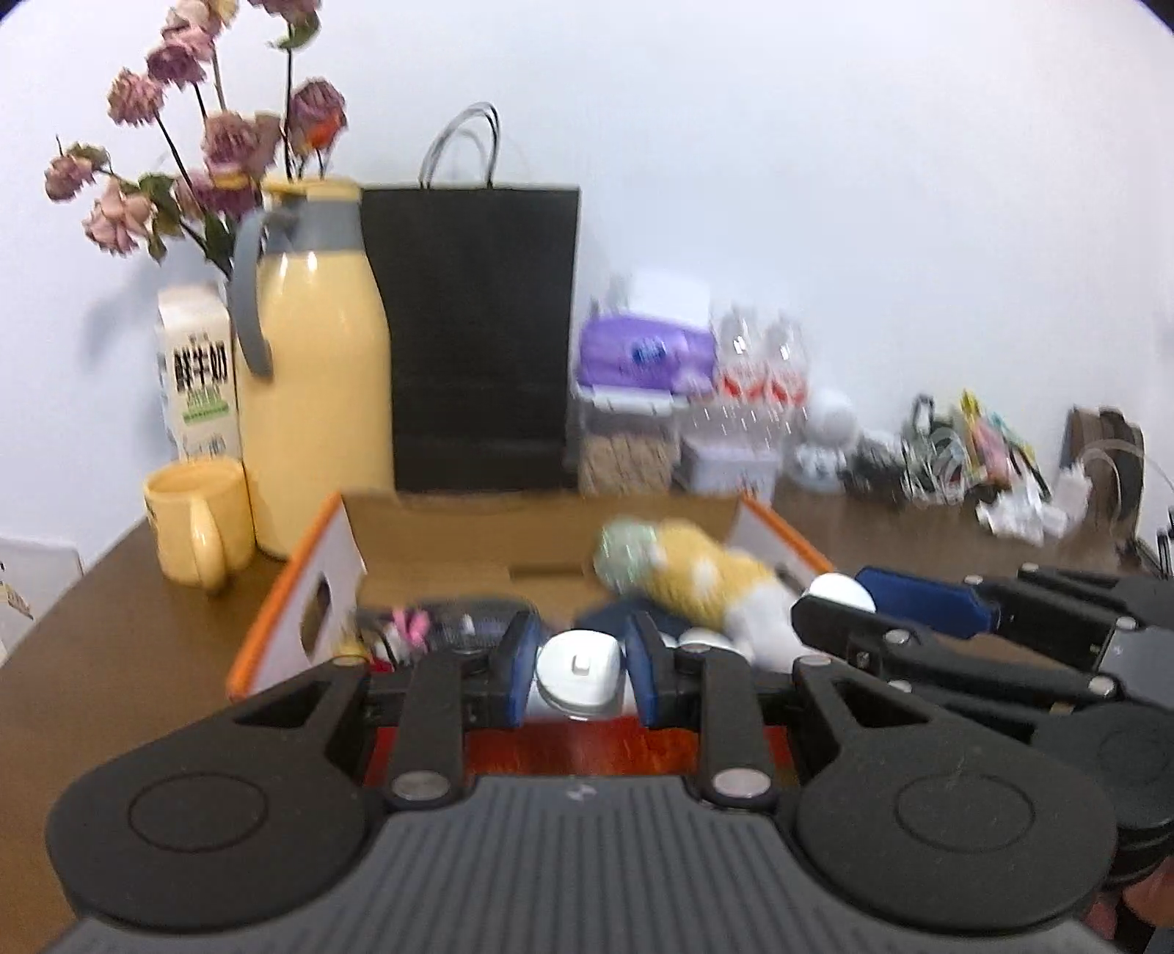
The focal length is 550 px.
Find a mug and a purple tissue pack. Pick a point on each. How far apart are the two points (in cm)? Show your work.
Mug: at (197, 501), depth ≈ 33.8 cm
Purple tissue pack: at (621, 349), depth ≈ 51.9 cm
Gap in the image plane ≈ 35.7 cm
Depth gap = 51.9 - 33.8 = 18.1 cm
Straight-line distance = √(gap in the image plane² + depth gap²) = √(35.7² + 18.1²) = 40.0 cm
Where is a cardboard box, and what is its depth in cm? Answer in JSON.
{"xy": [373, 551], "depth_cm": 40.0}
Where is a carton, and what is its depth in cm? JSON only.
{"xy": [193, 332], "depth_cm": 40.8}
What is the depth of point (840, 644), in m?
0.156
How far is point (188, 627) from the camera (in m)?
0.311
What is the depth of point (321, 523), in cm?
32.9
